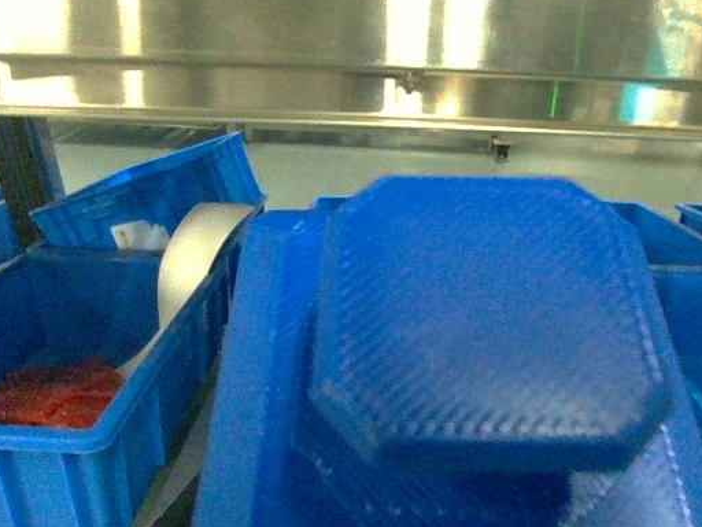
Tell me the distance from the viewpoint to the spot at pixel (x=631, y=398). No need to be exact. around 7cm
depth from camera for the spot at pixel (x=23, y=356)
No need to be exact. around 92cm
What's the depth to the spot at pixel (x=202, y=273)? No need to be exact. around 90cm
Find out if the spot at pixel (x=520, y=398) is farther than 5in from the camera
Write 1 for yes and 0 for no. 0
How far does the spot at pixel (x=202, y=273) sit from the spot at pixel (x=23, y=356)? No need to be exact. around 33cm
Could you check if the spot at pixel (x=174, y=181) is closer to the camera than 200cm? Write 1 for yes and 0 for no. 1
